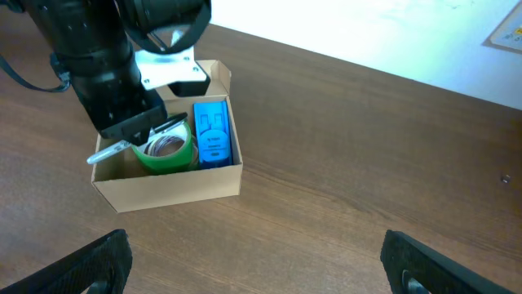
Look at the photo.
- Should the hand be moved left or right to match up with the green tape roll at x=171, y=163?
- Left
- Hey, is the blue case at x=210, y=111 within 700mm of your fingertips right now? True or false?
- True
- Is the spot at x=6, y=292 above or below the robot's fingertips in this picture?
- Below
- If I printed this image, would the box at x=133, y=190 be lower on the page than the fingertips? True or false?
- False
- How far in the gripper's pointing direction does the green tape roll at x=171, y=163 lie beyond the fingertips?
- 27.7cm
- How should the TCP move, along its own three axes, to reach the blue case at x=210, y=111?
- Left 8.1cm, down 5.8cm, forward 34.7cm
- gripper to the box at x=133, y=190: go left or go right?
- Left
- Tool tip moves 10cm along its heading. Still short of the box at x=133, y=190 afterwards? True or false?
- True
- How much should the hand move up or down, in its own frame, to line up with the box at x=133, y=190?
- Down 13.2cm
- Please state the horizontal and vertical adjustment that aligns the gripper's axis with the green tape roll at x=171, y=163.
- Left 13.2cm, down 11.8cm
